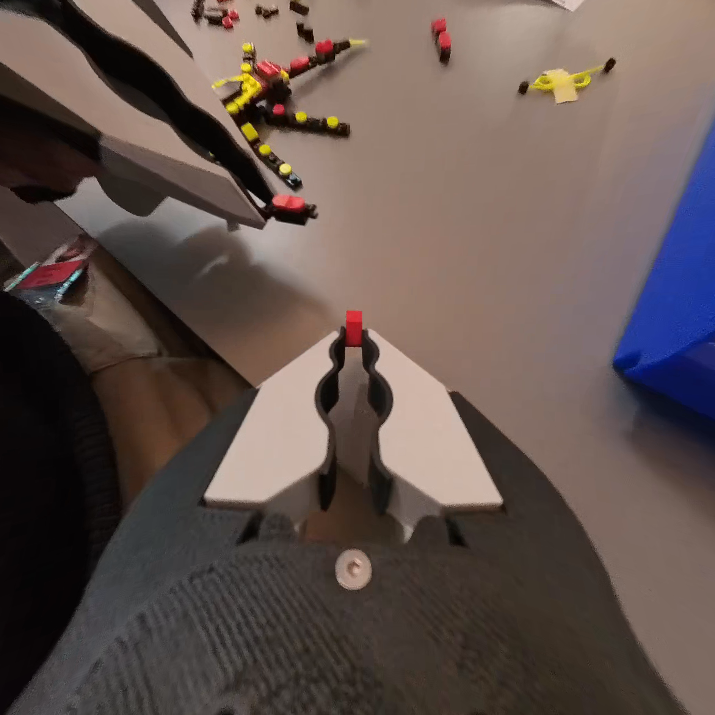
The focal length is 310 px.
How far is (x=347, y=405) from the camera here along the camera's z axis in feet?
0.551

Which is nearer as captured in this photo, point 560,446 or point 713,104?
point 560,446

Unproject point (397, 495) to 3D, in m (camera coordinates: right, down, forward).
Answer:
(0.009, 0.032, 0.071)

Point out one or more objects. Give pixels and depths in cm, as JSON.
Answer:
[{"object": "red brick", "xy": [354, 327], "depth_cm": 14.5}]

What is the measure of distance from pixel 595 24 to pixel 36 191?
42.3 cm

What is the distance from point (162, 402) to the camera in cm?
21.6

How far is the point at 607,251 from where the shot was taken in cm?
19.0

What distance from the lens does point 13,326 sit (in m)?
0.181

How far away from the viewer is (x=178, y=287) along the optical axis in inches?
7.62

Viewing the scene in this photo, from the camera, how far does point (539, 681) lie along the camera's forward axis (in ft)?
0.129

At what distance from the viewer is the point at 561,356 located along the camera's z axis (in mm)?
172

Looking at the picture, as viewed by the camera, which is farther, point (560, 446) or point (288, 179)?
point (288, 179)

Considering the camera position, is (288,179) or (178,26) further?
(178,26)

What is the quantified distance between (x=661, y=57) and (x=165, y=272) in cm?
40.1

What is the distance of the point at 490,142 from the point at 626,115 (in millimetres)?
101

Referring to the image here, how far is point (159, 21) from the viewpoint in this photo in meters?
0.128

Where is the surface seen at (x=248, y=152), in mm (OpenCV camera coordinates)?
(-49, -93, 138)

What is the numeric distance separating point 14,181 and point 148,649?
217 millimetres
